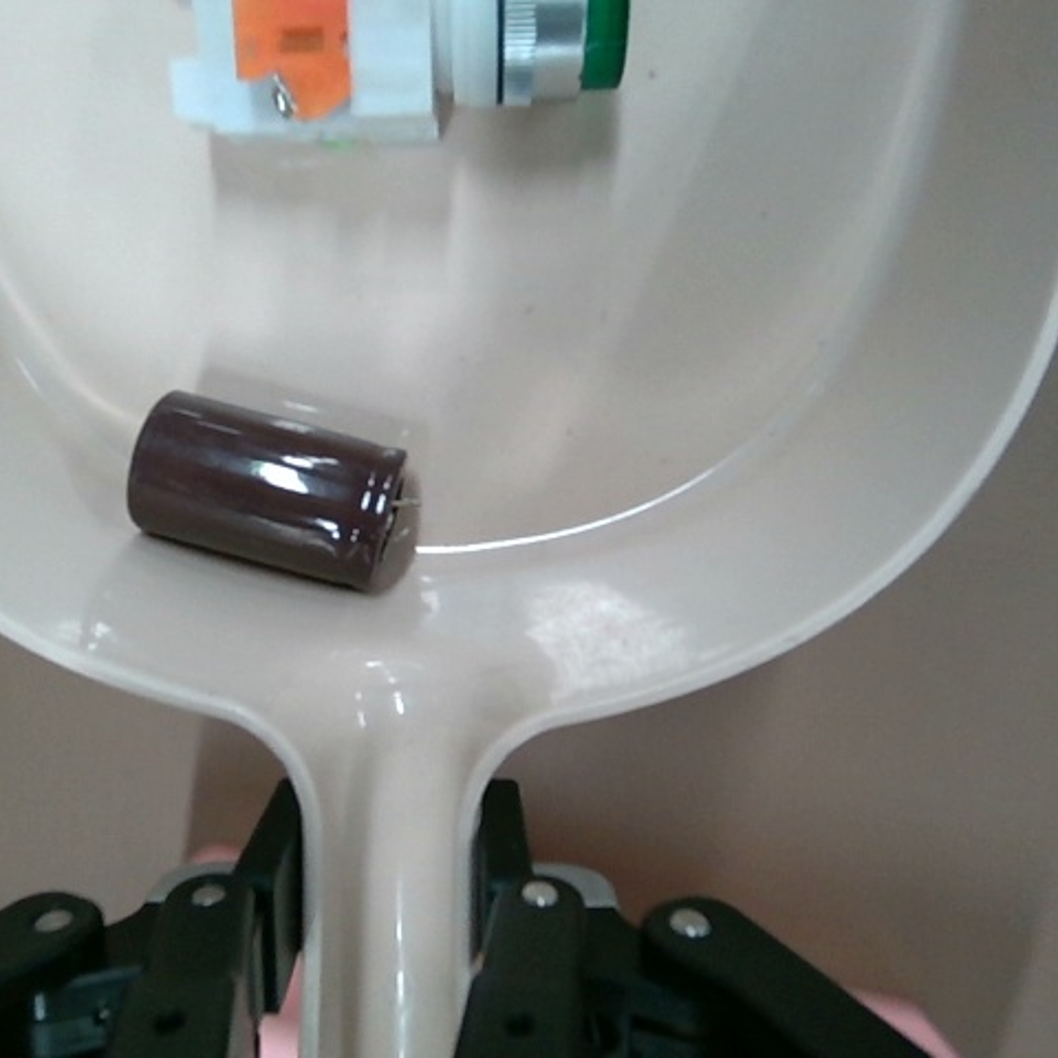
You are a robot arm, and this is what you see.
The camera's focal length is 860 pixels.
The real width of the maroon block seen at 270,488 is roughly 0.03 m.
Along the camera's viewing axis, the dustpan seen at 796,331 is 0.18 m out.
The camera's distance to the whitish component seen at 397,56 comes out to 0.16 m.
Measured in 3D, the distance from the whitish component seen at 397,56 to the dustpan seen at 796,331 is 0.10 m.
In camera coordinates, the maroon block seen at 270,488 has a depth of 0.17 m.
